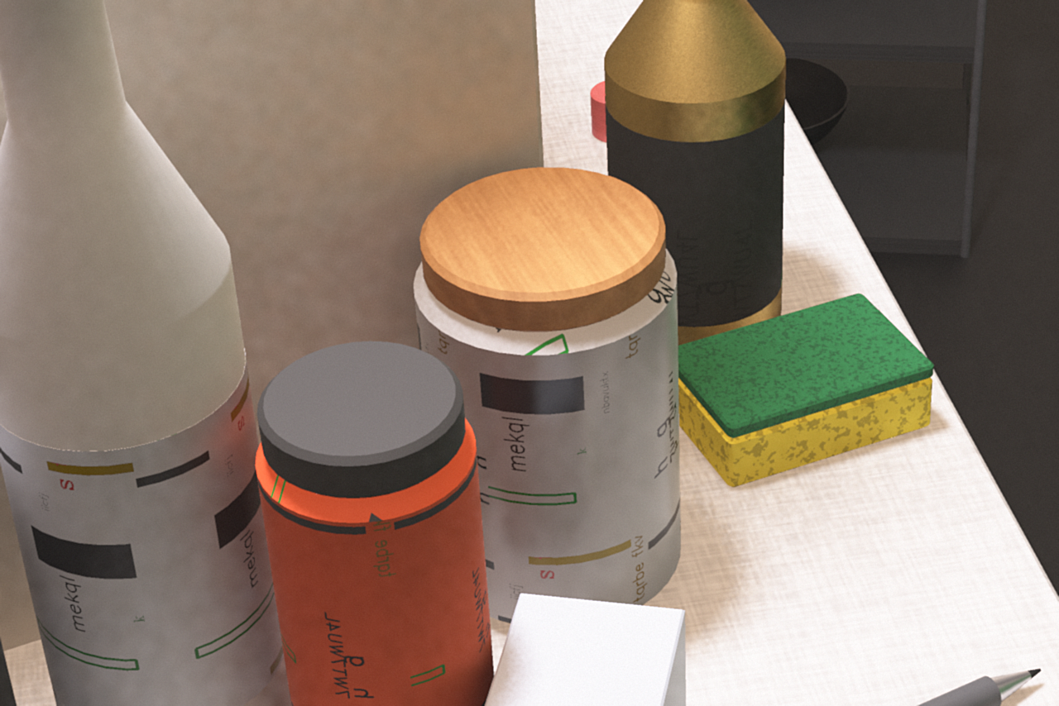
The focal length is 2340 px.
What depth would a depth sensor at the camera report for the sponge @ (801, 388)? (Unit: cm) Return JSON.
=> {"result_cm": 86.3}
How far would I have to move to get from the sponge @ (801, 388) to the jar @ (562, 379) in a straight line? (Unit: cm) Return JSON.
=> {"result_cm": 15.5}
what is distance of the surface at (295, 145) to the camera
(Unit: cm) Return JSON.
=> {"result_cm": 75.5}
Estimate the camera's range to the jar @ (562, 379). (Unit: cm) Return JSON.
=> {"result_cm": 73.7}
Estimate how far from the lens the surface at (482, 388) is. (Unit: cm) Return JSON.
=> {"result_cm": 74.5}
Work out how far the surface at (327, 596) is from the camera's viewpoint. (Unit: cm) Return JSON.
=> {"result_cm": 66.7}
